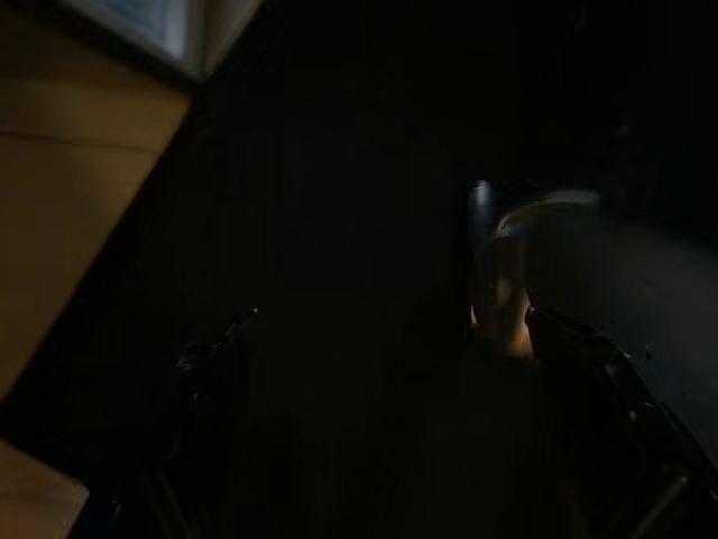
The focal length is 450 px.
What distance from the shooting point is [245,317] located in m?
0.111

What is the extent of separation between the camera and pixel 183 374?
0.269 feet

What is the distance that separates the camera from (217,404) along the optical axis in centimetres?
8.4

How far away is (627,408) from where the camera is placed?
0.074m
